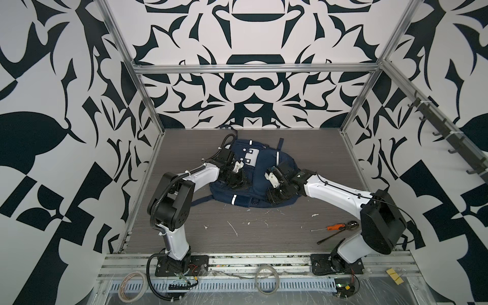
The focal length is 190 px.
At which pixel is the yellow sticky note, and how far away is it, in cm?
(394, 276), 72.1 cm
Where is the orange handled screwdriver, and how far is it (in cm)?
(331, 228), 83.6 cm
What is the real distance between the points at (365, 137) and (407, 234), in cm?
50.4
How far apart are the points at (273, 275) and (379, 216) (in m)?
0.480
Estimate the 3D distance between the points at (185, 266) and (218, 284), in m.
0.155
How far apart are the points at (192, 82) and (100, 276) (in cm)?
93.8
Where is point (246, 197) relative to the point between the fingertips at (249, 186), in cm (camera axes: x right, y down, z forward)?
-1.2, 5.0, -1.3
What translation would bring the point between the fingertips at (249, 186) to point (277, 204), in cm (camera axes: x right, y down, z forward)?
12.6, 7.7, -3.9
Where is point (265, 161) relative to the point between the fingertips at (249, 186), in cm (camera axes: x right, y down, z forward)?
8.2, -11.4, 6.6
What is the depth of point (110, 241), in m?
0.812
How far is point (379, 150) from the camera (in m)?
0.963
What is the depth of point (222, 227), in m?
0.857
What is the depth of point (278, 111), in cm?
119.6
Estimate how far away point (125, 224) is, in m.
0.908
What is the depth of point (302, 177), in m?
0.631
